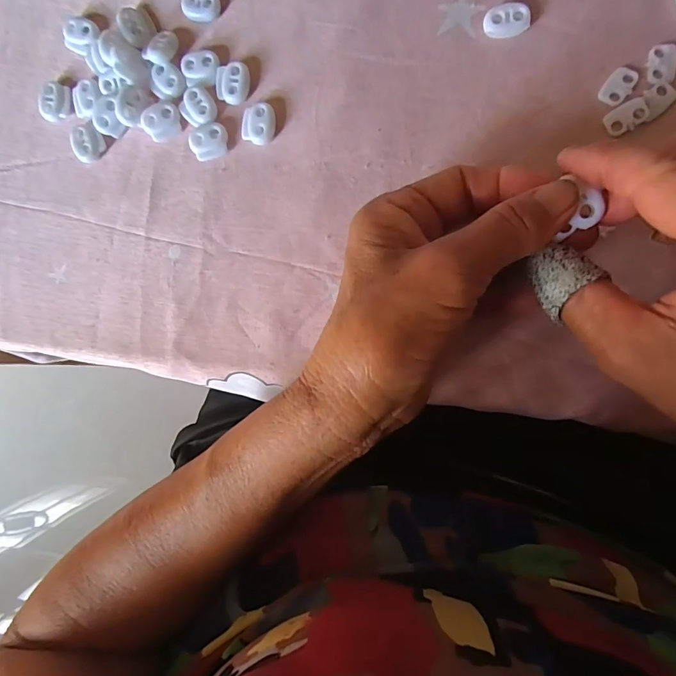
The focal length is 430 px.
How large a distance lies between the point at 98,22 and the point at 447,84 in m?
0.209

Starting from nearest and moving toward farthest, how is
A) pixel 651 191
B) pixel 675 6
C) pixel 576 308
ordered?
pixel 651 191 < pixel 576 308 < pixel 675 6

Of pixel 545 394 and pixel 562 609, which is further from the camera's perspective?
pixel 545 394

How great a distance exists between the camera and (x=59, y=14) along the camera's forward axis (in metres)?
0.258

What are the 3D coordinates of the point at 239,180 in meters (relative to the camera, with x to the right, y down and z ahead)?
(-0.056, -0.090, 0.244)

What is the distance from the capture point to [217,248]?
246 mm

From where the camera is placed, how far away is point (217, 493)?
18.2cm

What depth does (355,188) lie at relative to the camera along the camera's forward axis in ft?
0.763

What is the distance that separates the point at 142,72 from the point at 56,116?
62mm

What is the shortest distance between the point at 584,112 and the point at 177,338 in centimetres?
24.8

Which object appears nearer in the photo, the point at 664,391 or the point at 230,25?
the point at 664,391

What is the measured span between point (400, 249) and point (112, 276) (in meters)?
0.182

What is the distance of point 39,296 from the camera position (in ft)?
0.866

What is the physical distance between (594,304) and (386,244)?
80mm

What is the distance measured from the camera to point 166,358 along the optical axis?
254 mm

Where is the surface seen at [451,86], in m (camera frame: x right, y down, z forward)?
(0.060, -0.132, 0.225)

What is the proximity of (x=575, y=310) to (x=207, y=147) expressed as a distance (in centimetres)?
20.6

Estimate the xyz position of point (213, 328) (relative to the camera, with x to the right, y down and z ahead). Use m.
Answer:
(-0.072, -0.005, 0.249)

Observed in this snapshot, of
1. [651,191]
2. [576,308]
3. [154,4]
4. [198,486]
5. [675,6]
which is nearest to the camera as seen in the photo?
[651,191]

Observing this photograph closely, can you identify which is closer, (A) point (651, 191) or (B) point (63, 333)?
(A) point (651, 191)

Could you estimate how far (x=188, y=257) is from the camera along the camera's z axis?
249mm

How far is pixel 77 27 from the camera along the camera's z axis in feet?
0.820

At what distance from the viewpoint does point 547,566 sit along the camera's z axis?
0.619 ft
